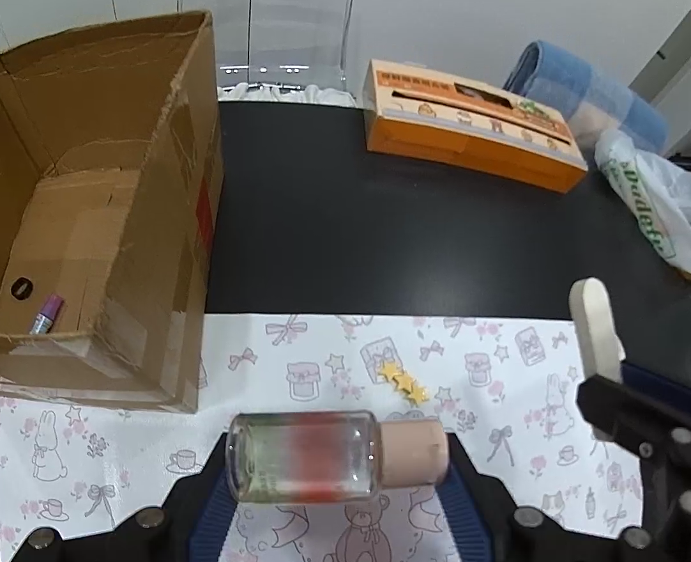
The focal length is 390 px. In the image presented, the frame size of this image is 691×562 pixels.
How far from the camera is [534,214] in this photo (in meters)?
0.53

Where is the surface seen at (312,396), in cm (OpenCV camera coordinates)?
(-3.1, 10.9, 36.1)

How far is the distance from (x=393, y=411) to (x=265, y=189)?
292mm

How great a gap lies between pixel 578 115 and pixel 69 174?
93.8cm

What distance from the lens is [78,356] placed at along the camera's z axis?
0.485 ft

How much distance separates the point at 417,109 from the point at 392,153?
2.86 inches

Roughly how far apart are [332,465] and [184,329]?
226 millimetres

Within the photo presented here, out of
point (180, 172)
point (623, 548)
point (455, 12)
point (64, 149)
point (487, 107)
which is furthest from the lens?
point (455, 12)

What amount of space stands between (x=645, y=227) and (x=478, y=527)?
2.280 ft

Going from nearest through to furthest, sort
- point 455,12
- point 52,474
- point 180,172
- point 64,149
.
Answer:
point 180,172 → point 52,474 → point 64,149 → point 455,12

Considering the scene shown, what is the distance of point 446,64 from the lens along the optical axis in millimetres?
1230

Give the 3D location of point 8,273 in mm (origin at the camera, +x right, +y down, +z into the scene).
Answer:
(-398, -28, 339)

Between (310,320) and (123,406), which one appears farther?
(310,320)

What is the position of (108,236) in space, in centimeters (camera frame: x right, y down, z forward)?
(-26.3, -5.9, 38.0)

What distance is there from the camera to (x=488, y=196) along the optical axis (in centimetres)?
52.8

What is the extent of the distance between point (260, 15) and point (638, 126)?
1.08 meters

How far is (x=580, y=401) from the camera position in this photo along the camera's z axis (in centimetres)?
12.1

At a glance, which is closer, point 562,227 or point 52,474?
point 52,474

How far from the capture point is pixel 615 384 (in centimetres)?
10.9

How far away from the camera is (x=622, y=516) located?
1.156 feet

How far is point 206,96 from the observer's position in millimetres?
292

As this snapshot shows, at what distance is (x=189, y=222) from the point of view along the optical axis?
283 millimetres

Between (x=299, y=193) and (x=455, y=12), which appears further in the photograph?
(x=455, y=12)
